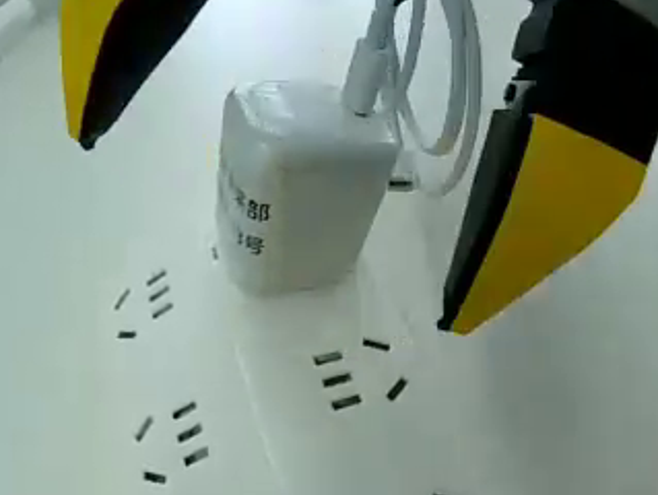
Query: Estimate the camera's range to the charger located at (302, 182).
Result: 9.8 centimetres
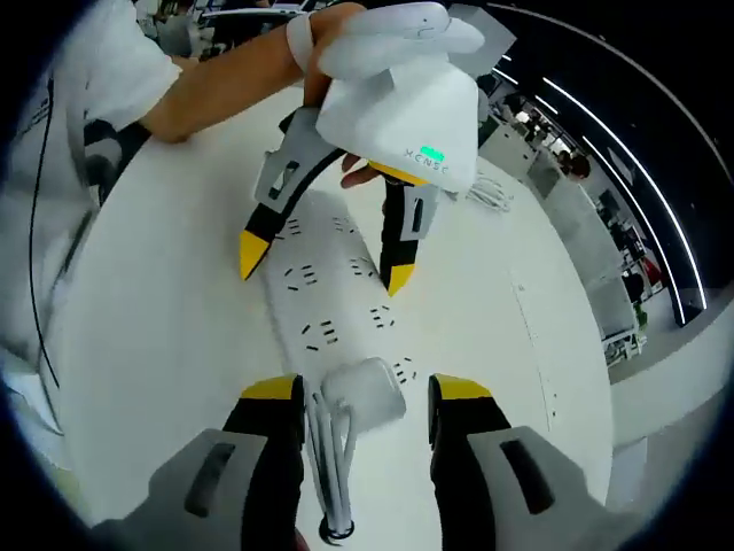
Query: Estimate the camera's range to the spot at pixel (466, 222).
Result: 37.8 centimetres
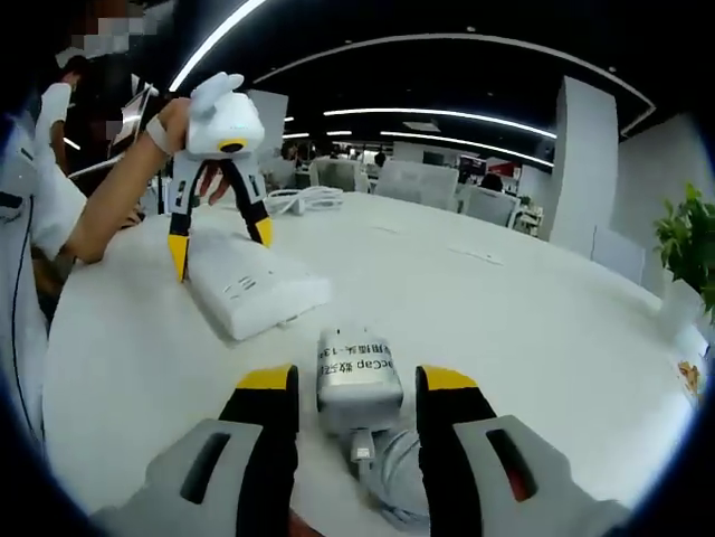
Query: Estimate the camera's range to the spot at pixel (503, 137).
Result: 375.2 centimetres
